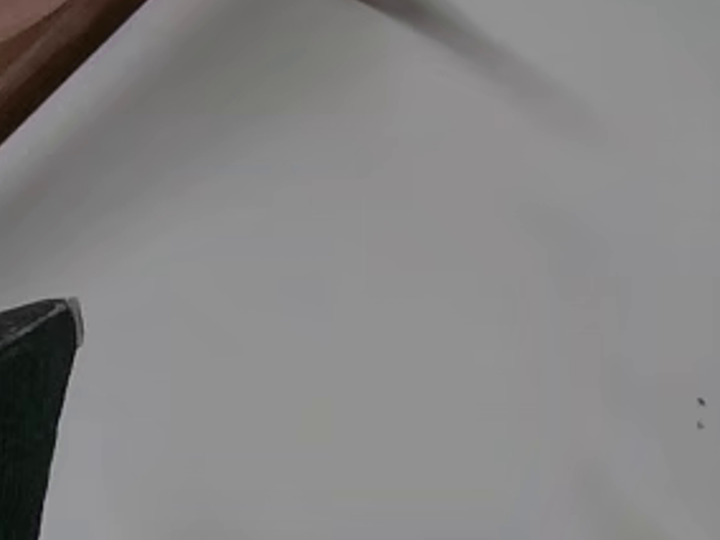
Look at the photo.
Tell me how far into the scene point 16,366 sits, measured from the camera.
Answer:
8.4 cm
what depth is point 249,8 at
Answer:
27.8 cm
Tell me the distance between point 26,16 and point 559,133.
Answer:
14.4 cm
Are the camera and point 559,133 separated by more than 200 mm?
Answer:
yes
